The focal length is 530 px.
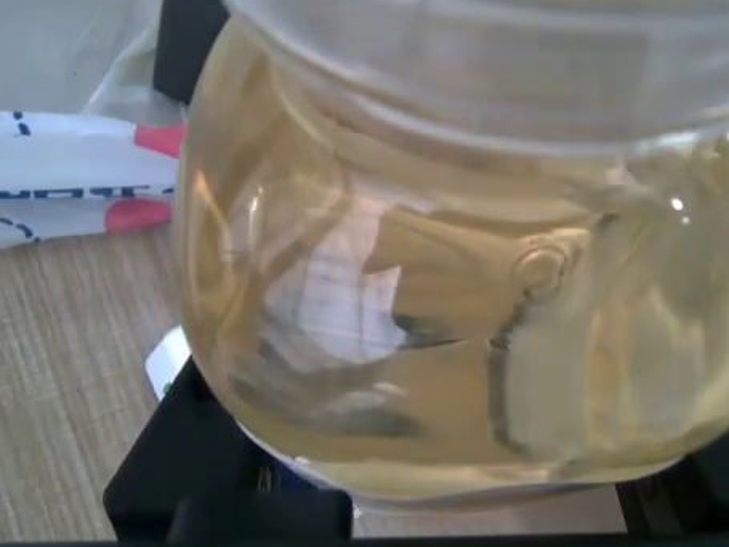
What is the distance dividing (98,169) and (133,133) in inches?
0.71

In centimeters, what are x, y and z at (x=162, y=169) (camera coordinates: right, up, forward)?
(-7.4, 3.8, 19.4)

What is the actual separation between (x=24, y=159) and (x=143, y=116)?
109 millimetres

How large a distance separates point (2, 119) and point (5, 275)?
86 mm

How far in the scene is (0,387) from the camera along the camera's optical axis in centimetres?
20.8

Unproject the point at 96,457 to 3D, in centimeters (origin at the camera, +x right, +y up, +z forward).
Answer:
(-10.7, -7.4, 21.3)

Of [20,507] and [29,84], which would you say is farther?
[29,84]

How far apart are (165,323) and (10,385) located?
62 millimetres

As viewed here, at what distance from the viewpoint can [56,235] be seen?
216mm

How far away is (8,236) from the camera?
0.680ft

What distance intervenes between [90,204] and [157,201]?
0.024 metres

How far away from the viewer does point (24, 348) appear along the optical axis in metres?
0.217

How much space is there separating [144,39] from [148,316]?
15.6 centimetres

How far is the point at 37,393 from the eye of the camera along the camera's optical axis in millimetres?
213

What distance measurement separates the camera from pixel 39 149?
17.3cm

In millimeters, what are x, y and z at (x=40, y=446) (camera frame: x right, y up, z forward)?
(-125, -67, 207)

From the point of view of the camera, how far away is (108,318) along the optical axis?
0.767 feet

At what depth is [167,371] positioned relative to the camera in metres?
0.205

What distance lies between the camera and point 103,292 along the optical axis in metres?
0.237
